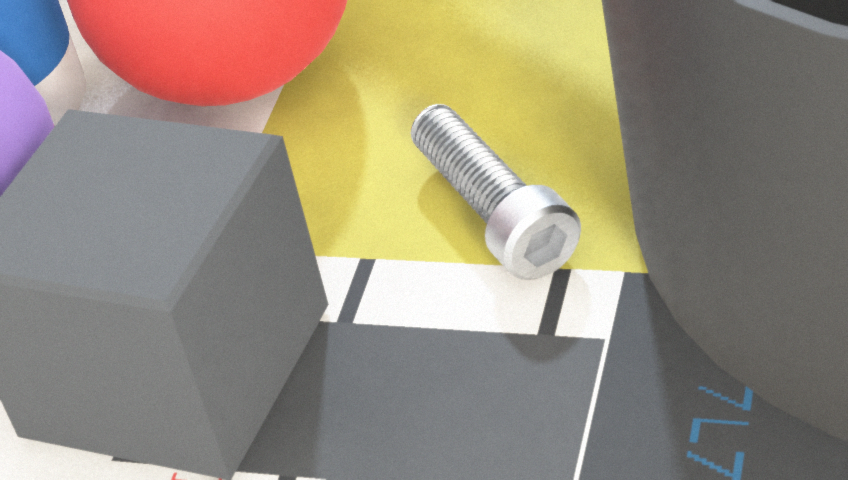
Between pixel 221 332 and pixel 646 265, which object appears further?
pixel 646 265

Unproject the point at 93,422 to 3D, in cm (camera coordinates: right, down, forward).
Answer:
(-6.5, 3.6, 35.2)

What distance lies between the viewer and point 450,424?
0.352m

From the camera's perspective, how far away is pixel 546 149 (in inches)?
16.11

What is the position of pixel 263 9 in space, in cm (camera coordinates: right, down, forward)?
(-3.6, -5.2, 40.3)

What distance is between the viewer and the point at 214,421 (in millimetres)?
339

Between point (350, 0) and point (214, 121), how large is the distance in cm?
5.4

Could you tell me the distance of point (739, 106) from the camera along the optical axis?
0.295m

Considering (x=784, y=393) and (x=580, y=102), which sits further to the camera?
(x=580, y=102)

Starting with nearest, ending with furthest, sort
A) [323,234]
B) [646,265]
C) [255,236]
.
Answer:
[255,236]
[646,265]
[323,234]

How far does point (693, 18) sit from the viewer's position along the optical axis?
0.292 meters

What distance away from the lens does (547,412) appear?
351mm

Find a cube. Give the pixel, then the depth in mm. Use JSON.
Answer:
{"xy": [153, 290], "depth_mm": 321}

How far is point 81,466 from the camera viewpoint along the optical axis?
0.360m

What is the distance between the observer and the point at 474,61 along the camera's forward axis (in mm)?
438

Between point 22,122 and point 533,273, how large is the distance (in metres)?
0.111

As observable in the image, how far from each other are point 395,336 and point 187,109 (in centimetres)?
10.1

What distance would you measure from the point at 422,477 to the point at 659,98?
0.282 feet
